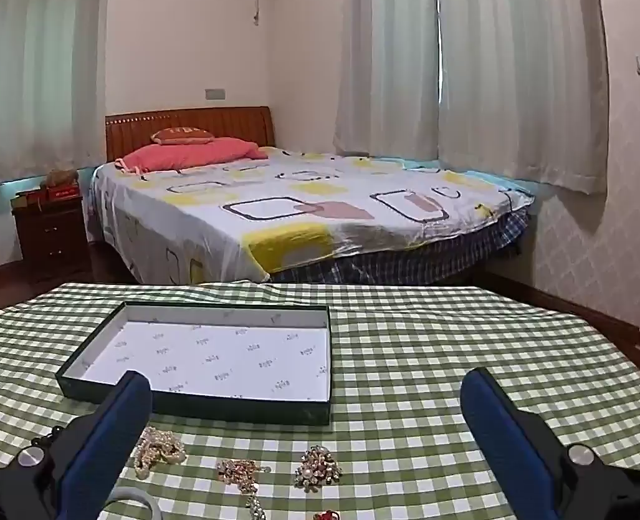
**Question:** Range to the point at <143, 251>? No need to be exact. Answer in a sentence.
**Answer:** In camera coordinates, the point at <143, 251> has a depth of 134 cm.

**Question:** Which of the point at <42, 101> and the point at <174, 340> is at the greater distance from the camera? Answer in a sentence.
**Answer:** Ranking the point at <42, 101> and the point at <174, 340> by depth, the farther comes out as the point at <42, 101>.

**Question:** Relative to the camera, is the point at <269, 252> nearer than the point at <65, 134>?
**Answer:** Yes

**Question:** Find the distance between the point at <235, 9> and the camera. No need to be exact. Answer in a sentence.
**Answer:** The distance from the camera to the point at <235, 9> comes out to 257 cm.

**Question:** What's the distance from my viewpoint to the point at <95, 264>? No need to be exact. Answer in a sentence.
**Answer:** The camera is separated from the point at <95, 264> by 213 cm.

